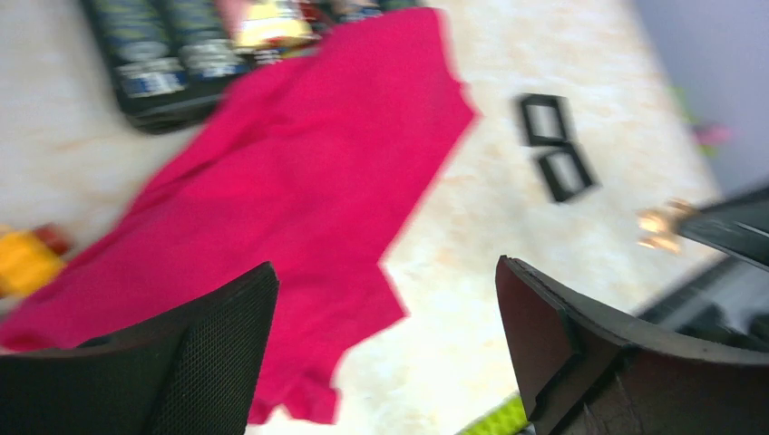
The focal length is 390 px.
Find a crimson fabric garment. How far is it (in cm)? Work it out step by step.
Pixel: (292, 188)
Opposite edges: (188, 149), (376, 331)
Apparent size = sqrt((376 - 188)^2 + (331 - 149)^2) = 262 px
Actual size ≈ 24.5 cm
Distance = focal length * actual size / apparent size = 390 * 24.5 / 262 = 36.5 cm
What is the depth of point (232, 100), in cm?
33.9
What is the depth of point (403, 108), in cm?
42.1
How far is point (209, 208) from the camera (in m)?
0.335
